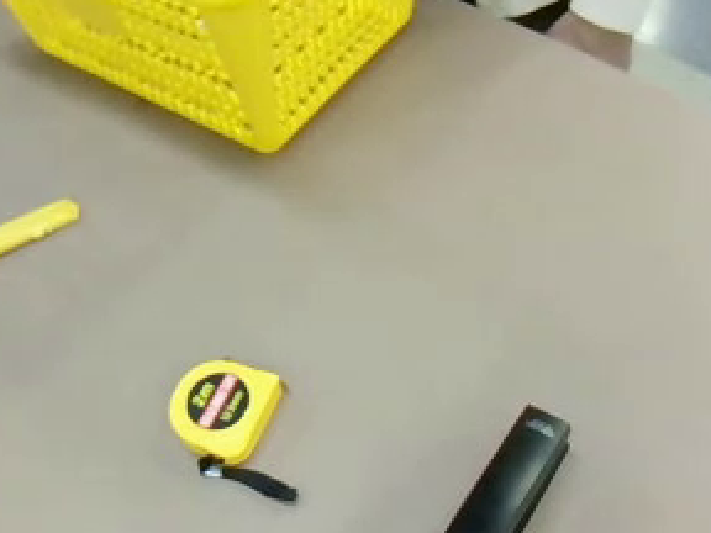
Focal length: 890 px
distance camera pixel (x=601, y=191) Somewhere near 61.3 cm.
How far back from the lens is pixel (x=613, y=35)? Looks like 75.8 cm.
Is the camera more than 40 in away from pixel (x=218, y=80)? no
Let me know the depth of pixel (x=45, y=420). Estimated at 54.5 cm.
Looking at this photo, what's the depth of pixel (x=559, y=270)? Roughly 57.8 cm.
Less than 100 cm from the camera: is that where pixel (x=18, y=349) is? yes
